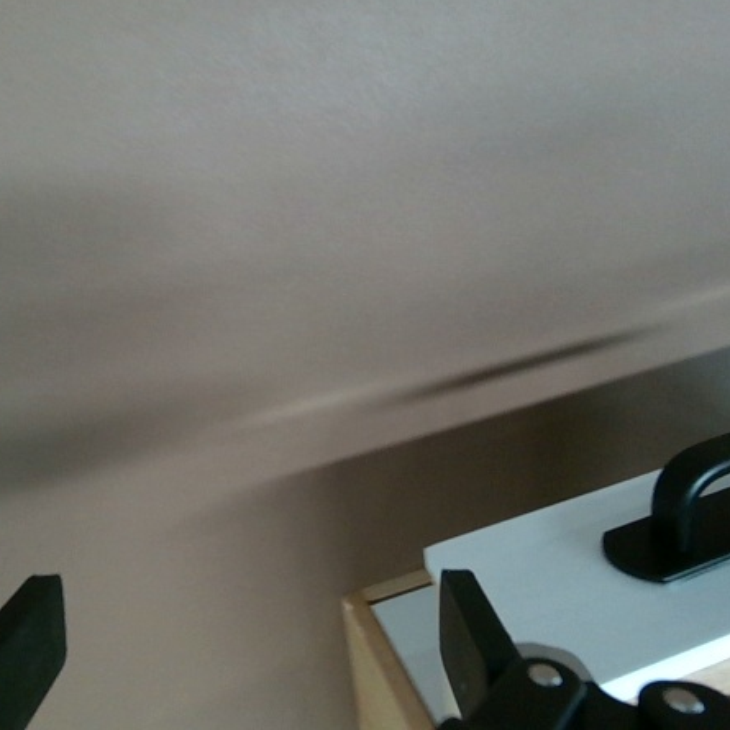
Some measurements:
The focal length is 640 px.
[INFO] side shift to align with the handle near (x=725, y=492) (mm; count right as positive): 178
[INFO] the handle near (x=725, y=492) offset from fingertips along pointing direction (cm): 8.1
